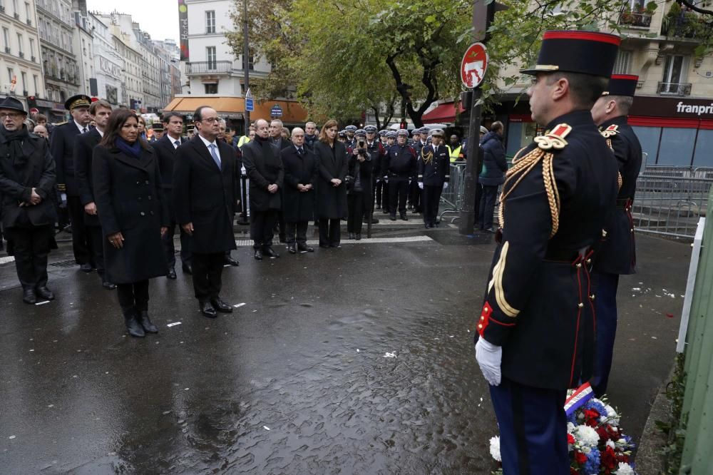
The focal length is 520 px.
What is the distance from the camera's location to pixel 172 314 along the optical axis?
565cm

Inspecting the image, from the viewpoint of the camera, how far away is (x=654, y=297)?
6430 mm

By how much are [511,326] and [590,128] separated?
0.90 meters

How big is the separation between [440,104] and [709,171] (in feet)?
52.6

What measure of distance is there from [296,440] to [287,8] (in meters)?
35.8

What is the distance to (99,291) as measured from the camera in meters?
6.40

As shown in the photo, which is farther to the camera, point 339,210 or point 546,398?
point 339,210

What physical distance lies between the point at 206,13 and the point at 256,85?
1546 centimetres

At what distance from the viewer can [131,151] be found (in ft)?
16.0

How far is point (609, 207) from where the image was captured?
227cm

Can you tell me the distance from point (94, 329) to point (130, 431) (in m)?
2.14

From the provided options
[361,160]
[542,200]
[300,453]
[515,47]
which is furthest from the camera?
[361,160]

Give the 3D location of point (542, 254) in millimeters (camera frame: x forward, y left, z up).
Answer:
(2074, -743, -70)

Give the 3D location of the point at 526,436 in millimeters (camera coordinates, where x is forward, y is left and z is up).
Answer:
(2248, -737, -861)

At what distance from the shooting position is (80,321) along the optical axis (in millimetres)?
5422

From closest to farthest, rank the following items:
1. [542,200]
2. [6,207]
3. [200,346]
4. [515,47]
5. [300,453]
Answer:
[542,200] → [300,453] → [200,346] → [6,207] → [515,47]

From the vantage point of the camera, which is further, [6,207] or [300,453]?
[6,207]

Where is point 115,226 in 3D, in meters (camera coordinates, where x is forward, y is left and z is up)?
(4.77, 2.22, 0.10)

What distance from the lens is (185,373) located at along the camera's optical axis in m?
4.29

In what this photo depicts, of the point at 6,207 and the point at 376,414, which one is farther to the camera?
the point at 6,207

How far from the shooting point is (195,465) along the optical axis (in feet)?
10.1

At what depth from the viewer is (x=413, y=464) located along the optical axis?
3.11m

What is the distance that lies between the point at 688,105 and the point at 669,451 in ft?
91.3
